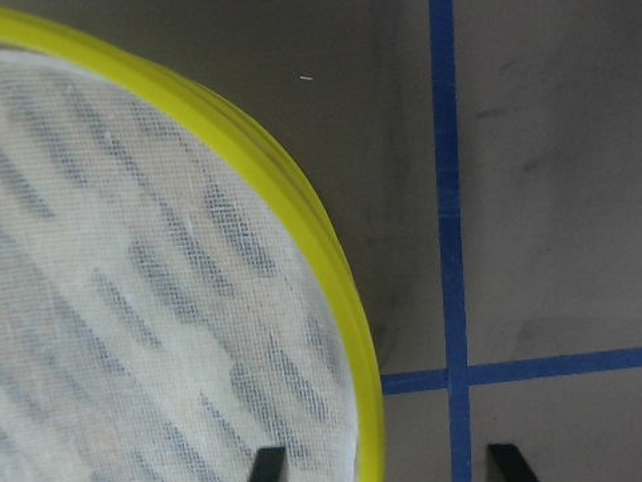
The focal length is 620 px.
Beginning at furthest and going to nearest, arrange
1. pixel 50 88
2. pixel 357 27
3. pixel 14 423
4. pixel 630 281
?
1. pixel 630 281
2. pixel 357 27
3. pixel 14 423
4. pixel 50 88

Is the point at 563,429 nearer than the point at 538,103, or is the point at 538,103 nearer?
the point at 538,103

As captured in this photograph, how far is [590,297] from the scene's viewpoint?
0.281 m

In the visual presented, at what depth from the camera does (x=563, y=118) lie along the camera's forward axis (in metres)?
0.265

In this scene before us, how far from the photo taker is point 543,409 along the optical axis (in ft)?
0.954

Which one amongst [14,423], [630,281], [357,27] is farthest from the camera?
[630,281]

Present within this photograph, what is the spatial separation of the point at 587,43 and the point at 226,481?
224 mm

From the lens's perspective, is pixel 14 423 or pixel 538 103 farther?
pixel 538 103

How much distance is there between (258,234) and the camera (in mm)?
177

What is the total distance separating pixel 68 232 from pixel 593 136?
215 mm

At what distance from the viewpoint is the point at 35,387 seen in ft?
0.616

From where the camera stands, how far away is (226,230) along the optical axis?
0.177 m

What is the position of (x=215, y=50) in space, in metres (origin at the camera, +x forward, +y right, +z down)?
(0.253, -0.043, -0.078)

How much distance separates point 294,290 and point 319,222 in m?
0.033

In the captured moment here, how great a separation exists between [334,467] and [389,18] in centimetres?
17.6

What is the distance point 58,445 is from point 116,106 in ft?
0.345

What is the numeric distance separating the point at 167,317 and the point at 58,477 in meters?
0.064

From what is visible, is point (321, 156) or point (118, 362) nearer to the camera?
point (118, 362)

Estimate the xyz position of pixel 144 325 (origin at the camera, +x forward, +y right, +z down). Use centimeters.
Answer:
(18.4, -5.2, 2.5)

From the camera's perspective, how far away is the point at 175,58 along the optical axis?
253 millimetres

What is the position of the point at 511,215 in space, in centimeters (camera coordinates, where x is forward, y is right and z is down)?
(27.2, 8.5, -1.1)

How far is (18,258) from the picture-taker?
0.585 feet

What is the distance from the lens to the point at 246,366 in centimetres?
18.6
